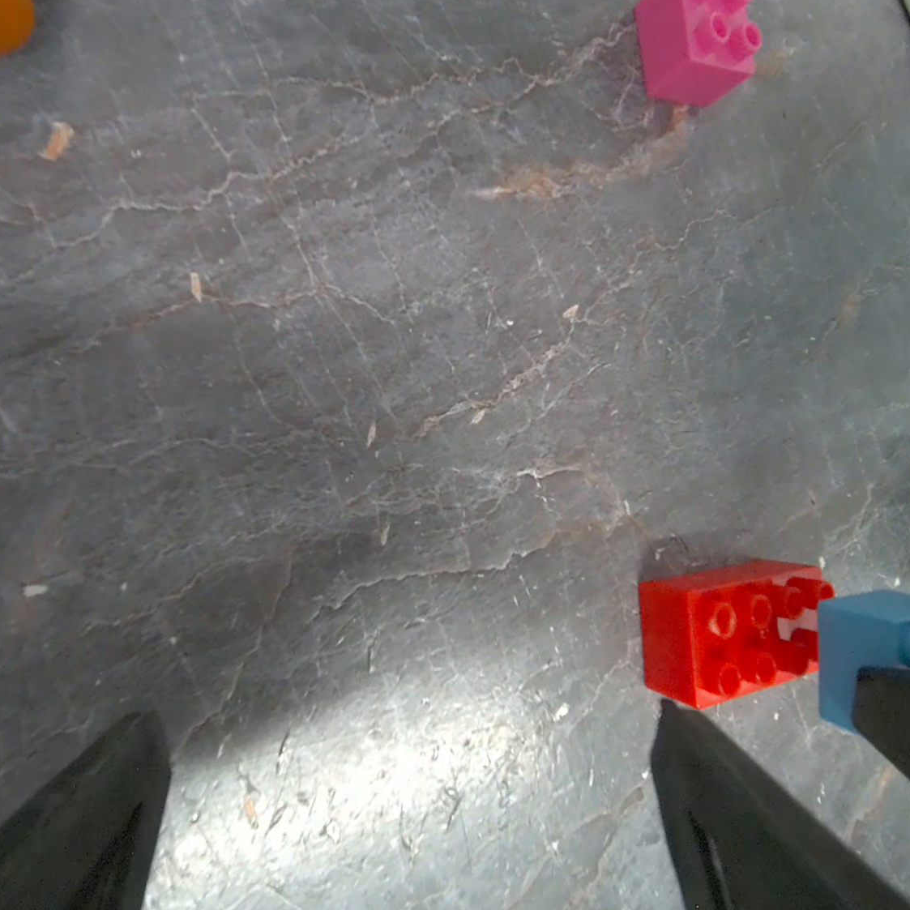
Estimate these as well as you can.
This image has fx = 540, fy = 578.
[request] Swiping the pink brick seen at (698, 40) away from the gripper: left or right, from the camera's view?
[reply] right
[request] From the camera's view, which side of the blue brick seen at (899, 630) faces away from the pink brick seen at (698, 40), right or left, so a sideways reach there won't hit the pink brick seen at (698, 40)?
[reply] right
